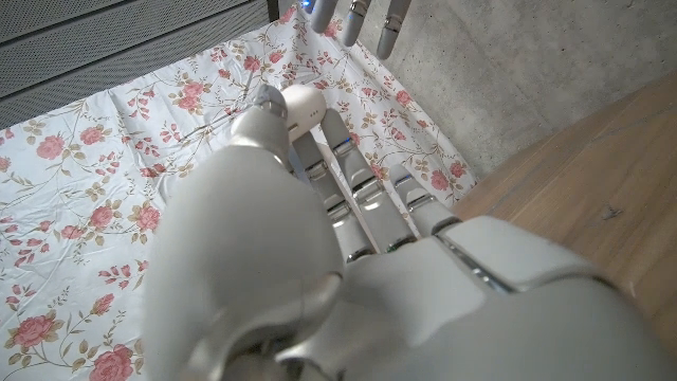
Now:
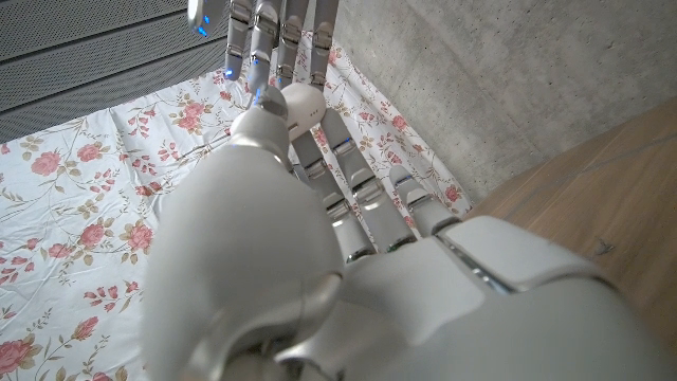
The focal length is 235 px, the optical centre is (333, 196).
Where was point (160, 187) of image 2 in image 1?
[164, 169]
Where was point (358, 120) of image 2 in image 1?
[360, 95]
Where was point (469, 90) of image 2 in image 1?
[476, 60]
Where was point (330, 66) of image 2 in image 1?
[331, 39]
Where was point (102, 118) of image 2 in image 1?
[101, 100]
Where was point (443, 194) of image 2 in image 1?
[448, 170]
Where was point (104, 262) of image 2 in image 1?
[115, 243]
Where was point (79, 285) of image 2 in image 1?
[93, 264]
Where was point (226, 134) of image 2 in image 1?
[227, 114]
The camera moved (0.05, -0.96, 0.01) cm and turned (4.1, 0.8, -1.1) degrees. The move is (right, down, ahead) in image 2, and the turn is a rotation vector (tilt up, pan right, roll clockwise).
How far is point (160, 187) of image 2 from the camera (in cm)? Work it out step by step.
In image 1: (164, 169)
Lens distortion: small
With the camera's turn undone = (164, 169) rotated by (-4.1, -0.8, 1.1) degrees = (160, 182)
Parallax in y = 182 − 187 = -5 px, too small to triangulate
Depth ≈ 65.9 cm
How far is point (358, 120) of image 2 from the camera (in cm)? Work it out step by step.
In image 1: (360, 95)
Lens distortion: small, but non-square pixels can throw off triangulation
Depth ≈ 87.2 cm
